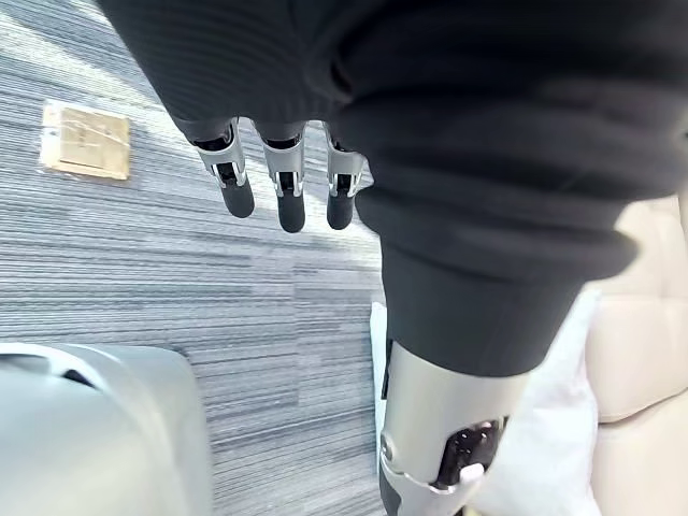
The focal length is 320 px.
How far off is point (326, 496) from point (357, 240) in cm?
51.9

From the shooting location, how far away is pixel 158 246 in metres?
0.52

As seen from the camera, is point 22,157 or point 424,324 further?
point 22,157

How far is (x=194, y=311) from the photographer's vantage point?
0.54m

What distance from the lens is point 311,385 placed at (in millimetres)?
638

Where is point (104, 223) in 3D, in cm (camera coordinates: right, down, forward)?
(-37.2, -6.7, 48.8)

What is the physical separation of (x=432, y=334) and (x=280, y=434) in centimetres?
62.1

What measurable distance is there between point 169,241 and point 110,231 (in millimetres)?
78

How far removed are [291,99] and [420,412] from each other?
0.08 meters

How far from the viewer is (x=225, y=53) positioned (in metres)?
0.06

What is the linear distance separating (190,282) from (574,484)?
2.254 ft

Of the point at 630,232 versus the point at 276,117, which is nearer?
the point at 276,117

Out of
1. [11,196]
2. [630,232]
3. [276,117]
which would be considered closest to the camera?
[276,117]

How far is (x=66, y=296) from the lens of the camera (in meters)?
0.45

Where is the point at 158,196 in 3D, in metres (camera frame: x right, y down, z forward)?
(-0.317, -0.117, 0.532)

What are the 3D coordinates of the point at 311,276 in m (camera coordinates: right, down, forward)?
(-0.085, 0.019, 0.667)

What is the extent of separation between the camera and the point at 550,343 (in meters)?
0.07

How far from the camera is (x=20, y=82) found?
1.481 feet

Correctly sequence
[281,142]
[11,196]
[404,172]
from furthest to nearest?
[11,196] → [281,142] → [404,172]

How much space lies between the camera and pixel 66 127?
0.48 m

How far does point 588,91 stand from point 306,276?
0.63 meters

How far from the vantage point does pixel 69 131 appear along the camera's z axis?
47.8cm

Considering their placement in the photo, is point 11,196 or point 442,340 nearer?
point 442,340
